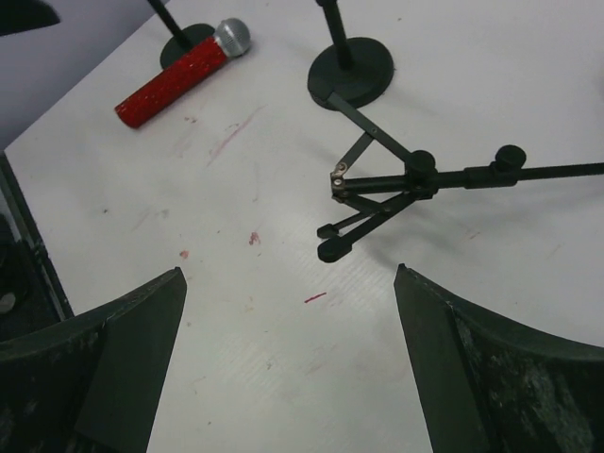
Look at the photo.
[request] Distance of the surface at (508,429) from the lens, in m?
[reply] 0.070
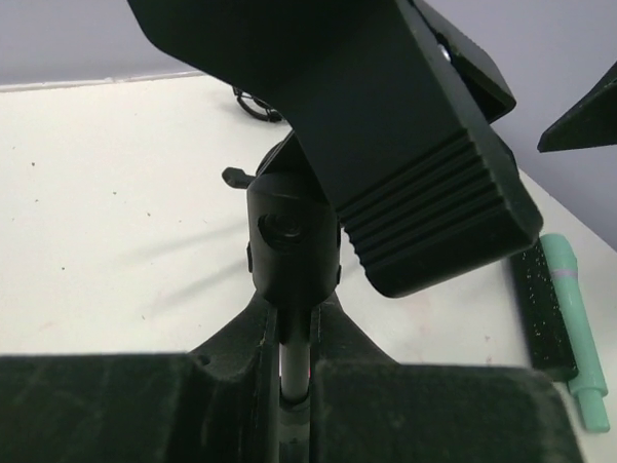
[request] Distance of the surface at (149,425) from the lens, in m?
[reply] 0.035
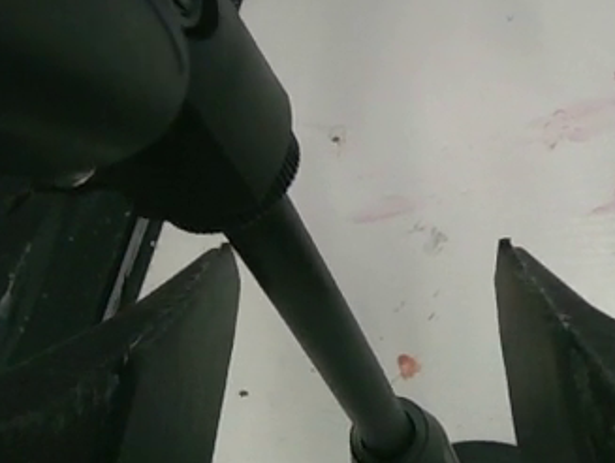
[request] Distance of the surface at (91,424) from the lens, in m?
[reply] 0.082
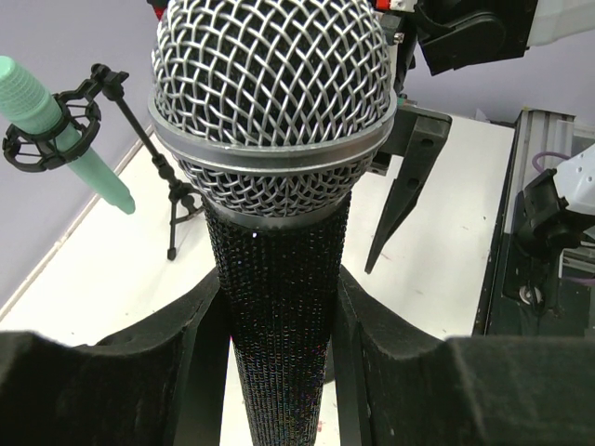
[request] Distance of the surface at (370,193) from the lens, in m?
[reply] 0.657
